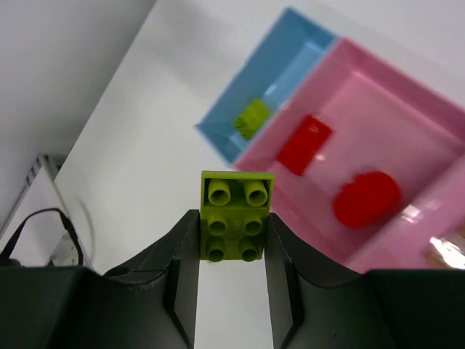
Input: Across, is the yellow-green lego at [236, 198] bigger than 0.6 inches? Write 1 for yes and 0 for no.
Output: 1
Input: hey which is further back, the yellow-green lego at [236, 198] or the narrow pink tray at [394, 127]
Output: Checking the yellow-green lego at [236, 198] against the narrow pink tray at [394, 127], the farther from the camera turns out to be the narrow pink tray.
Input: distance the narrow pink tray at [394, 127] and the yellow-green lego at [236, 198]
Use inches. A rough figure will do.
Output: Going straight from the narrow pink tray at [394, 127] to the yellow-green lego at [236, 198] covers 9 inches.
